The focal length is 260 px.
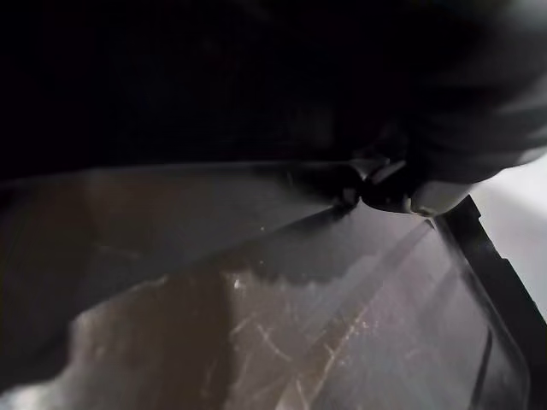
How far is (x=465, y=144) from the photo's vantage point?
2.55 inches

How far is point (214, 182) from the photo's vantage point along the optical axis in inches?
3.67

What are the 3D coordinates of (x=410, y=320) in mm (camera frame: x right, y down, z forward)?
(64, 53, 128)

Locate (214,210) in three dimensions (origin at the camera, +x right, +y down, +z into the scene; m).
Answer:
(-0.024, -0.001, 0.093)

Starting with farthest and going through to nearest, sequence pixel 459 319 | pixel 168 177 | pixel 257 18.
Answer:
pixel 459 319
pixel 168 177
pixel 257 18

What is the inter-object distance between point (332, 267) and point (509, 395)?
6.20 inches

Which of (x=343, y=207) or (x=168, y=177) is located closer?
(x=168, y=177)

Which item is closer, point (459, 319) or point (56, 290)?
point (56, 290)

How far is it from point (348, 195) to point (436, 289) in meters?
0.08

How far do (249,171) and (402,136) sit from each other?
5.7 centimetres

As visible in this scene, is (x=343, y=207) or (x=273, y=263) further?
(x=343, y=207)

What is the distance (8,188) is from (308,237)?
9.0 cm

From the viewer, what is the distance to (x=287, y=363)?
82mm

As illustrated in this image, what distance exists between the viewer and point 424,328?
134 mm

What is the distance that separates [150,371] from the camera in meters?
0.06

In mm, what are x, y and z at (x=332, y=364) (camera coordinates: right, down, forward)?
(18, 52, 91)

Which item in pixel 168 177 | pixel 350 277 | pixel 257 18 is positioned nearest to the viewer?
pixel 257 18

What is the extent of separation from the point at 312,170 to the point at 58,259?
9.5 centimetres

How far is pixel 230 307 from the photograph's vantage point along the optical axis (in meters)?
0.08

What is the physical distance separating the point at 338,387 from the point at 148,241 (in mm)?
81

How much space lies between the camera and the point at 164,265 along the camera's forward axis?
0.08 m

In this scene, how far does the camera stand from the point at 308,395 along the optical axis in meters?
0.09

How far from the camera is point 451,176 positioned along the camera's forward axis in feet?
0.26
